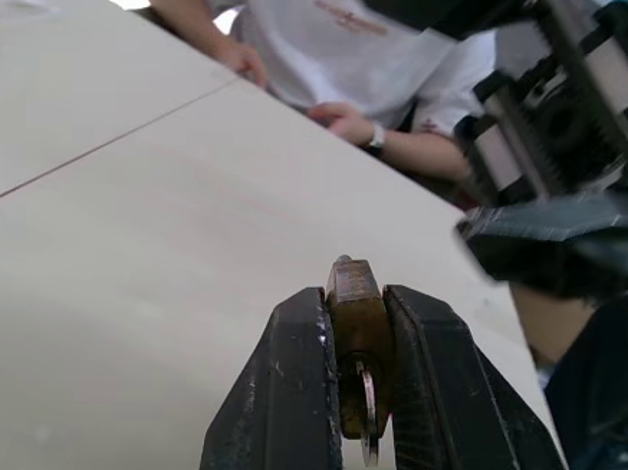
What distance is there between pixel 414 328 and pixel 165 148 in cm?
38.3

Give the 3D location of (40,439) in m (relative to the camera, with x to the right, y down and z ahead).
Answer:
(-0.097, 0.073, 0.194)

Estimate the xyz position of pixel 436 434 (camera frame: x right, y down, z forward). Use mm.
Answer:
(14, 23, 63)

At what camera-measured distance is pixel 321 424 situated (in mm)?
62

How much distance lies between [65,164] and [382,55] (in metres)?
0.698

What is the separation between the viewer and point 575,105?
0.146 metres

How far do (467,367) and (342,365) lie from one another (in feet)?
0.073

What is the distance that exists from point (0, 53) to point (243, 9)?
2.079 feet

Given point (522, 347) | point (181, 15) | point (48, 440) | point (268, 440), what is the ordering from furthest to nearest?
point (181, 15), point (522, 347), point (48, 440), point (268, 440)

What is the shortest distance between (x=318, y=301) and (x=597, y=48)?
108 millimetres

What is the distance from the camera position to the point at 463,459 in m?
0.059

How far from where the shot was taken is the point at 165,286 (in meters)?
0.300

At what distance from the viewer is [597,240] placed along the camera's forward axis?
11.0cm

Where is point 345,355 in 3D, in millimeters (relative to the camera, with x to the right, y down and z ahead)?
(5, 19, 88)

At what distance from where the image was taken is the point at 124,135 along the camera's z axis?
41.8 centimetres

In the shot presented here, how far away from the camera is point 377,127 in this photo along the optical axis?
90.4 centimetres

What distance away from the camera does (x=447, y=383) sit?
0.069 metres

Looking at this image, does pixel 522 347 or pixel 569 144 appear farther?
pixel 522 347

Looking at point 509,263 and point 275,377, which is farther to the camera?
point 509,263

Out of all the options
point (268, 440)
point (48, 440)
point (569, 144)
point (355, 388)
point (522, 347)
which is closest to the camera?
point (268, 440)

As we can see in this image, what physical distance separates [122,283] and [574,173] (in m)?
0.217

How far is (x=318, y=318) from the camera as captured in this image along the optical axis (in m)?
0.082

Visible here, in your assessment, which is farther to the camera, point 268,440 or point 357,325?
point 357,325
